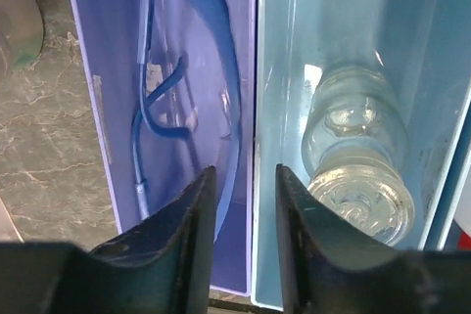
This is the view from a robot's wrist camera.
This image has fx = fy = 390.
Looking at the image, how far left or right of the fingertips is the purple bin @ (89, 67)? 66 mm to the left
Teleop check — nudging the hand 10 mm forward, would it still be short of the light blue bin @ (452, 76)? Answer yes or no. yes
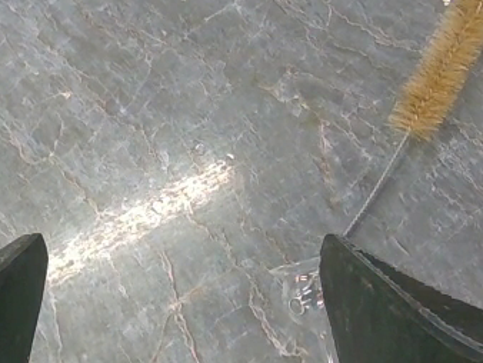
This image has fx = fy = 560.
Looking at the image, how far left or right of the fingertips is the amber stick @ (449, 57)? 139 mm to the right
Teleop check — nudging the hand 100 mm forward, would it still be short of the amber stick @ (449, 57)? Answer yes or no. yes
